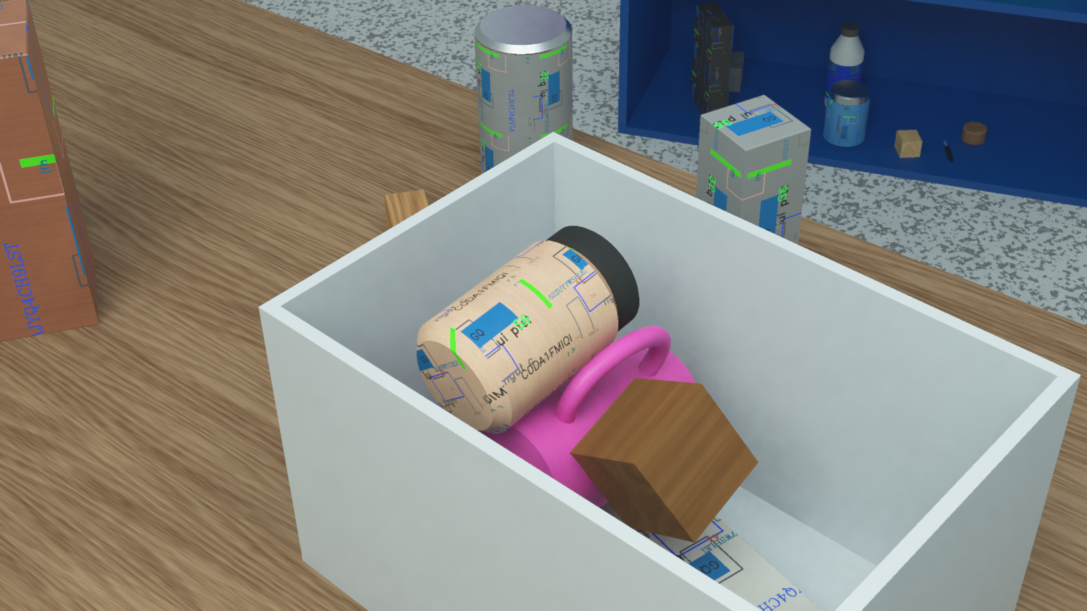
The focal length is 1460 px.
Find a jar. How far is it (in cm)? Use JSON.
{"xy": [526, 328], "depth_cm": 64.0}
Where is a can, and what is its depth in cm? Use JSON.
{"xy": [522, 80], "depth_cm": 96.4}
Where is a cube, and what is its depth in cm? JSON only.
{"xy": [665, 457], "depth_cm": 63.7}
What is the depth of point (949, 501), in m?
0.559
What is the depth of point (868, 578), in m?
0.529
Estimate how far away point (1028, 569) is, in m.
0.753
